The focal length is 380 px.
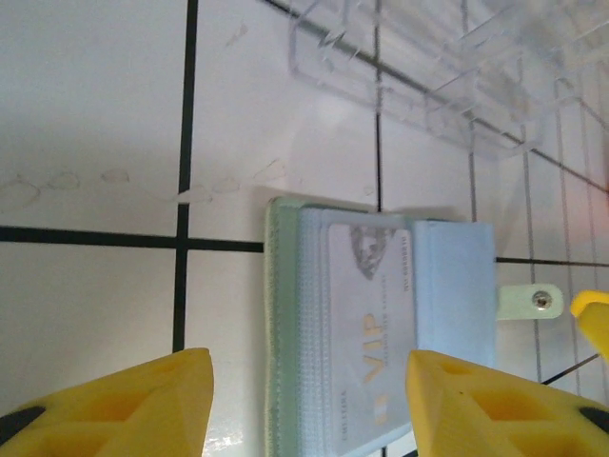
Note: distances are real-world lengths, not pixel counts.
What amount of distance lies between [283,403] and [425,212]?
0.432 ft

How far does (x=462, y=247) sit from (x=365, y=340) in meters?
0.088

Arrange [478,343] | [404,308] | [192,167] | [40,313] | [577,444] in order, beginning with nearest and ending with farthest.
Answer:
1. [577,444]
2. [40,313]
3. [192,167]
4. [404,308]
5. [478,343]

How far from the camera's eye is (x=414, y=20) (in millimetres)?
221

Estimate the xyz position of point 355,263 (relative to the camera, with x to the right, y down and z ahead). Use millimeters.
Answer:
(22, 13, 154)

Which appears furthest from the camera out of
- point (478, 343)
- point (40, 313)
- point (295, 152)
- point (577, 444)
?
point (478, 343)

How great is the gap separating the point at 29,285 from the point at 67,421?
1.89 inches

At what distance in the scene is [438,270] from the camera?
195 mm

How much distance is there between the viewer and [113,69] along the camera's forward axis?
0.362 ft

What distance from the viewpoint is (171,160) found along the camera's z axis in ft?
0.392

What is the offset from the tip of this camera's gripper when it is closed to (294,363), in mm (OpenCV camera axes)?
(-4, 14, 43)

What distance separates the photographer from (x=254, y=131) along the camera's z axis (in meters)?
0.141

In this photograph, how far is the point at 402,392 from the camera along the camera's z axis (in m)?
0.170

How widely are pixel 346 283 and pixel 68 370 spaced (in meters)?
0.096

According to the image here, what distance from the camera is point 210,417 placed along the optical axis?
0.121 metres

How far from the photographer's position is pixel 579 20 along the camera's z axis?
48.3 cm

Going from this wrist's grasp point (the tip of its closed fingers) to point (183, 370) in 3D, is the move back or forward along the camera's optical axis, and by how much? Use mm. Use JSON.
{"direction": "back", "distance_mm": 17}

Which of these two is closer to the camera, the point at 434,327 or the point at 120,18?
the point at 120,18

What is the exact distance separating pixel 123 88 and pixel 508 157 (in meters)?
0.284

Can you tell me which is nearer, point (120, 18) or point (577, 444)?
point (577, 444)

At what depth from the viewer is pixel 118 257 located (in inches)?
4.22

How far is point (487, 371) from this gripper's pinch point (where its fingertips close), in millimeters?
41

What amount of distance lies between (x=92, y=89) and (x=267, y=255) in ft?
0.250

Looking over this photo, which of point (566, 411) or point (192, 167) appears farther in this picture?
point (192, 167)

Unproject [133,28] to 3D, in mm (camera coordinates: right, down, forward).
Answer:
(-52, -63, 115)

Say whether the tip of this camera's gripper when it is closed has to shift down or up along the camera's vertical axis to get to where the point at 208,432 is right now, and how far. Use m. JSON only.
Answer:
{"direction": "down", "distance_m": 0.031}

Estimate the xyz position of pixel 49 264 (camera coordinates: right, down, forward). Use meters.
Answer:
(-0.065, 0.009, 0.096)
